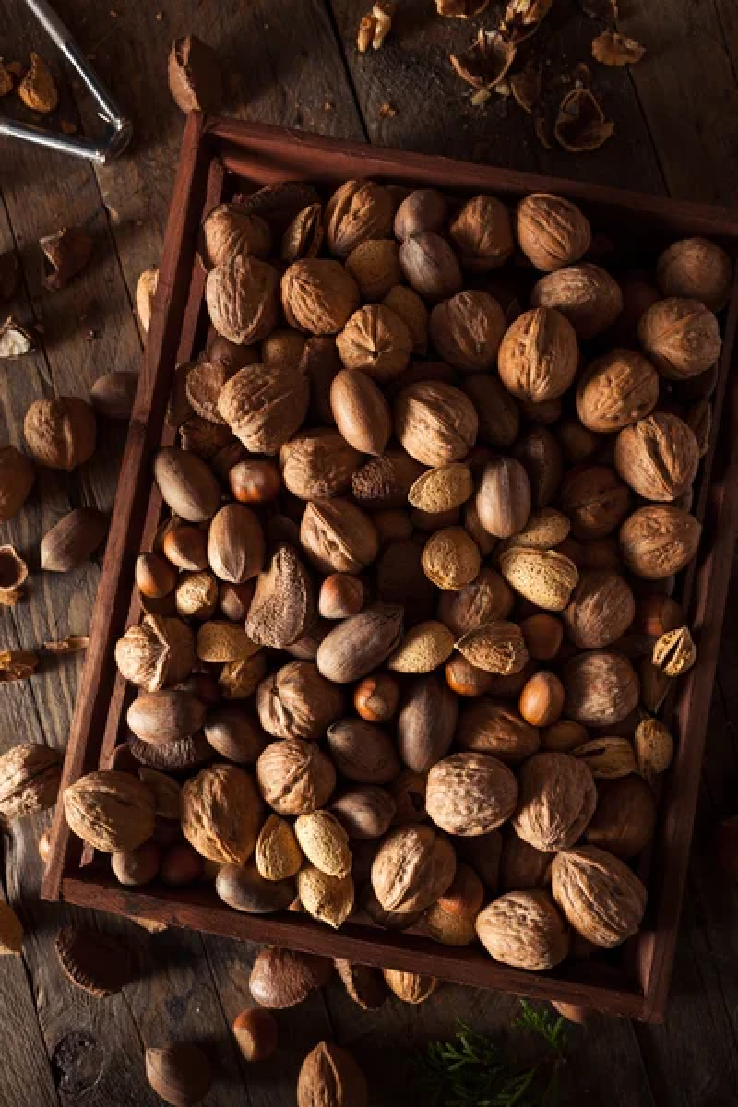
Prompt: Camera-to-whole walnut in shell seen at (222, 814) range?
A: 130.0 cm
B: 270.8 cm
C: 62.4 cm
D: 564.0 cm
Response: C: 62.4 cm

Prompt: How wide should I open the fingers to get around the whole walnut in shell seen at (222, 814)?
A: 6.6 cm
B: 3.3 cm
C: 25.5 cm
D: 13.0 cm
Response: B: 3.3 cm

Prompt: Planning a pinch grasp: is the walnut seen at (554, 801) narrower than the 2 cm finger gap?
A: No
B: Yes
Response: A: No

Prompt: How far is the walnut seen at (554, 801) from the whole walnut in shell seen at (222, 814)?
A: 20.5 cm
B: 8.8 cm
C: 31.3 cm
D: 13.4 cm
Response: D: 13.4 cm

